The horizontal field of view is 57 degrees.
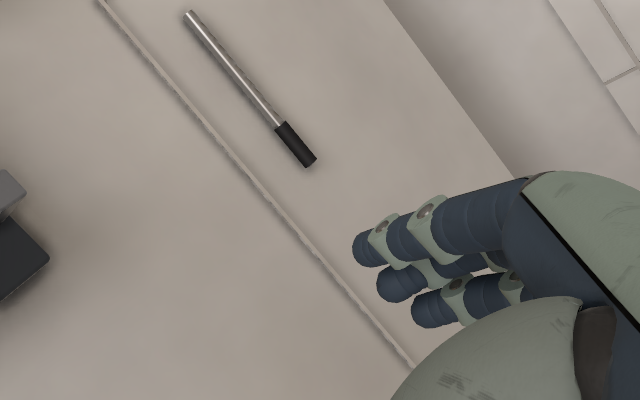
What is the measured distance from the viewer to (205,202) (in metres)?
0.400

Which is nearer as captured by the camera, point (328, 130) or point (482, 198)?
point (482, 198)

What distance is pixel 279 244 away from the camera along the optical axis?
0.431 metres

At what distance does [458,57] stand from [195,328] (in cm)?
99.6

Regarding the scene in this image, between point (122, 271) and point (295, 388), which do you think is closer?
point (122, 271)

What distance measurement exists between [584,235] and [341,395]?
35.3cm

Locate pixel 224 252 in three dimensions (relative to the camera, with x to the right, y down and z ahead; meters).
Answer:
(-0.064, 0.035, 0.395)

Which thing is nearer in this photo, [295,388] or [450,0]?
[295,388]

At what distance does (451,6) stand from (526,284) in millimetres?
1153

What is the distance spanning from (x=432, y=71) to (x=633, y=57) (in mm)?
570

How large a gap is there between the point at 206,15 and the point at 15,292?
268mm

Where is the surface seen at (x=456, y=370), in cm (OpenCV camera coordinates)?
(1.8, 2.3, 8.0)

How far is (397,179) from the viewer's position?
1.852 ft

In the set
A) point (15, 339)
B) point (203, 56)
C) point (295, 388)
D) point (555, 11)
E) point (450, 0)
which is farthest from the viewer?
point (450, 0)

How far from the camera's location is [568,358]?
73 millimetres

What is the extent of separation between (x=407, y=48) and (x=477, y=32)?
21.79 inches

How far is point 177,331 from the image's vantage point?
350 millimetres

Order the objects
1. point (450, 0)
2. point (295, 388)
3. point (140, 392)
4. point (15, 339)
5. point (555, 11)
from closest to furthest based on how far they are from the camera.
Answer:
point (15, 339) < point (140, 392) < point (295, 388) < point (555, 11) < point (450, 0)

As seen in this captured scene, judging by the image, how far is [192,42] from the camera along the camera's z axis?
450mm

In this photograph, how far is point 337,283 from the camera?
0.456 meters

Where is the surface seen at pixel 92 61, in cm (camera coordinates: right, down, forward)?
(-14.8, -9.0, 38.2)

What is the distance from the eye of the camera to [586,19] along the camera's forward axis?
1058 mm

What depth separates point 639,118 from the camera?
1113 mm
